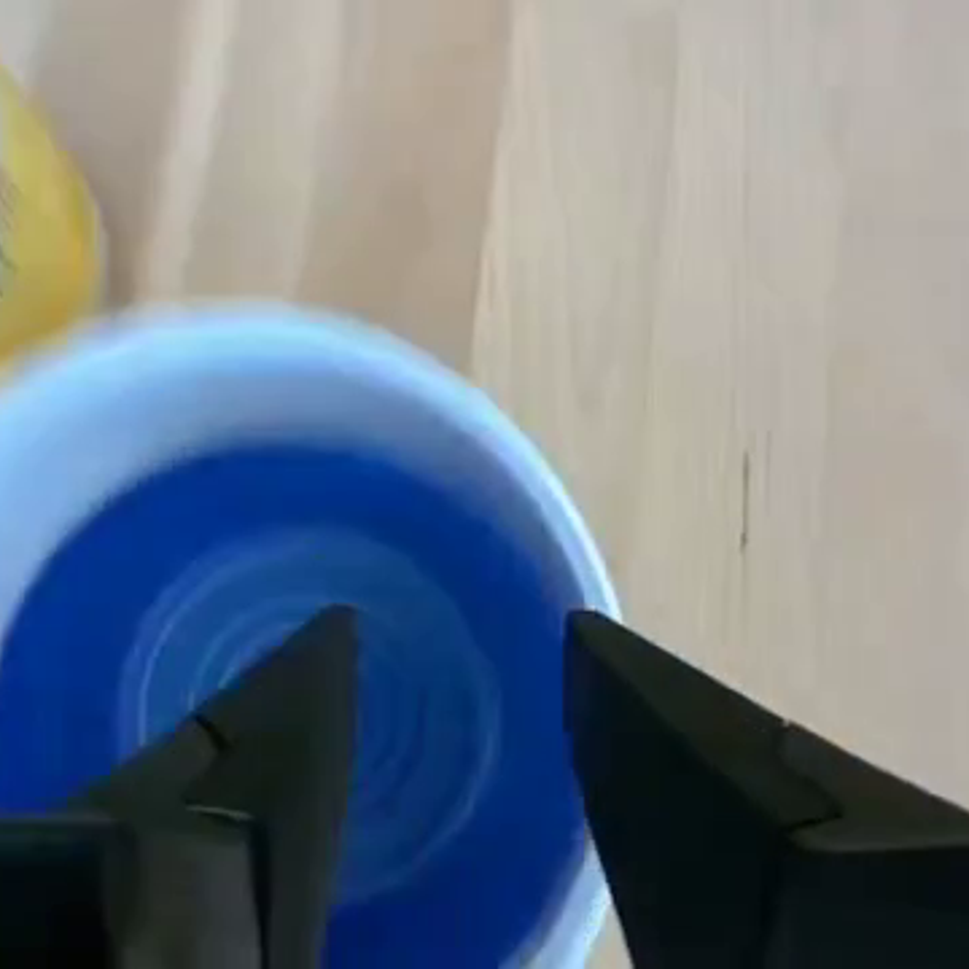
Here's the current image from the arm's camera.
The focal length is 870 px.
Is 50 mm more than the distance from the fingertips to the dark blue bowl located at (437, 628)?
No.
